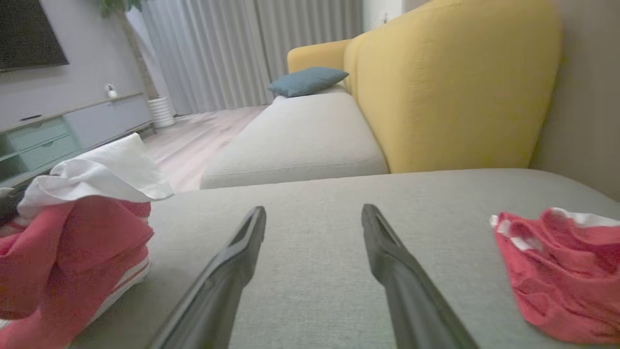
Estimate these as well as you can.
Along the camera's viewing axis, the red garment at [557, 277] is 20.5 cm out.
When pixel [138, 55] and pixel [87, 136] are compared by camera distance, the farther is pixel [138, 55].
Along the camera's viewing axis, pixel [499, 293] is 22.5 cm out.
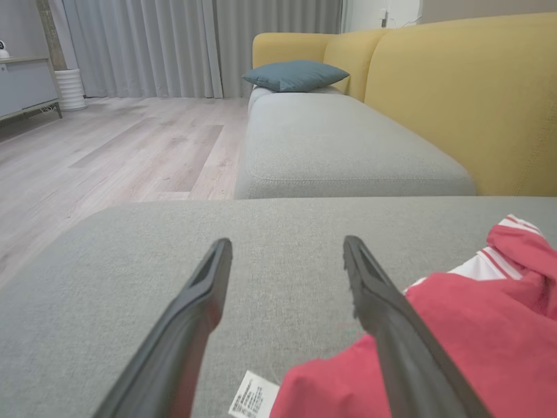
Along the camera's viewing axis, the blue pillow at [295, 74] is 162.8 cm out.
When pixel [148, 65] and the pale wooden floor at [60, 175] are compared by camera distance, the farther is pixel [148, 65].
Along the camera's viewing axis, the yellow backrest at [495, 98] is 65.1 cm out.
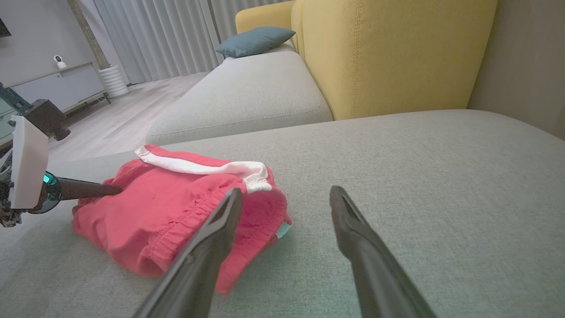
Along the camera's viewing axis, the blue pillow at [254, 39] is 151.6 cm out.
When pixel [115, 35] and pixel [295, 246] are compared by camera distance, the farther is pixel [115, 35].
Along the camera's viewing axis, pixel [276, 57] is 126.3 cm out.
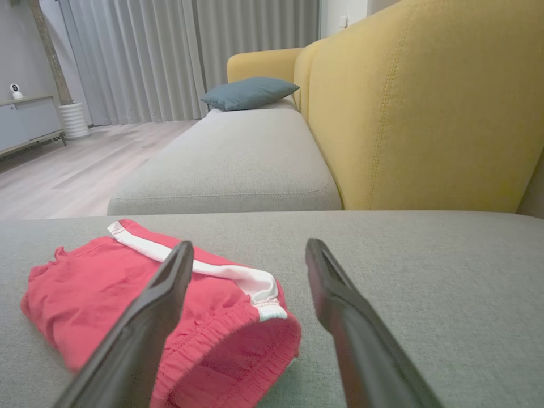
Along the camera's viewing axis, the garment at [98, 291] is 23.2 cm out.
When pixel [103, 203] and pixel [10, 131] are compared by camera distance, the farther is pixel [10, 131].
Along the camera's viewing axis, pixel [179, 232] is 39.0 cm out.
